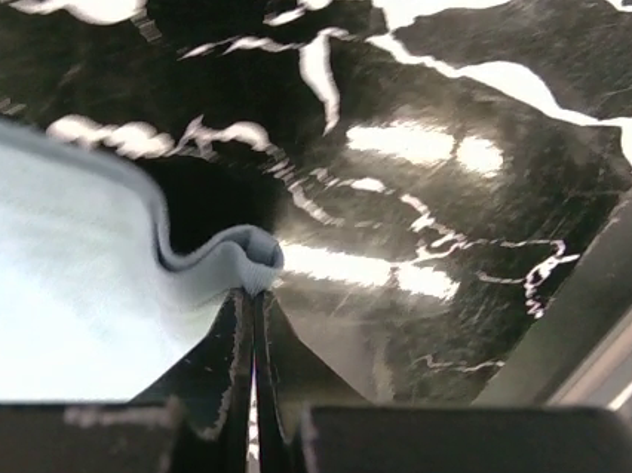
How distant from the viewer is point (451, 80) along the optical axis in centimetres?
12.9

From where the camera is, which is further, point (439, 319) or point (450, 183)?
point (439, 319)

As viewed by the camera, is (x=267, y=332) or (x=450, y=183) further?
(x=450, y=183)

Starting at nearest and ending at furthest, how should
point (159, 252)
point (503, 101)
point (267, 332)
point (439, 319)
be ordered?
point (267, 332) → point (503, 101) → point (159, 252) → point (439, 319)

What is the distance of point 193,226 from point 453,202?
0.067 metres

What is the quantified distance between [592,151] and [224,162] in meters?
0.087

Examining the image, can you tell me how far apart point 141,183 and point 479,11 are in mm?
87

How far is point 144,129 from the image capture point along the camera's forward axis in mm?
134

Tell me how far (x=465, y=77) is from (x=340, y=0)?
1.27 inches

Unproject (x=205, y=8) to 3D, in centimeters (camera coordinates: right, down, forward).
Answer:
(-2.3, -4.7, 11.7)

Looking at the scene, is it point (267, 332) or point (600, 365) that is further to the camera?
point (600, 365)

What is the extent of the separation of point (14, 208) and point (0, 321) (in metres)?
0.049

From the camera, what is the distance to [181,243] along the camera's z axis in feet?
0.513

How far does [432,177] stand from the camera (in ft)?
0.475

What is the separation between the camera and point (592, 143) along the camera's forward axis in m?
0.140

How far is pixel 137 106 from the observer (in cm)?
13.1

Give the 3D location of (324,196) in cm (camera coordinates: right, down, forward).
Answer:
(0.2, -1.0, 14.8)

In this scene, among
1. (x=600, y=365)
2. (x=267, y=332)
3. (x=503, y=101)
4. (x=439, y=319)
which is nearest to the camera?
(x=267, y=332)

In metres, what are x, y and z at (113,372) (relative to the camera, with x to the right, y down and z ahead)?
(-0.069, 0.047, 0.193)

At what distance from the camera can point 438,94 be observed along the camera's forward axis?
0.428ft

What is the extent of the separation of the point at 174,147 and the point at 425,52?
61 millimetres

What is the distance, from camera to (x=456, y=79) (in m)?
0.128

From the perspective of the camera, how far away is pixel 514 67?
0.127 metres
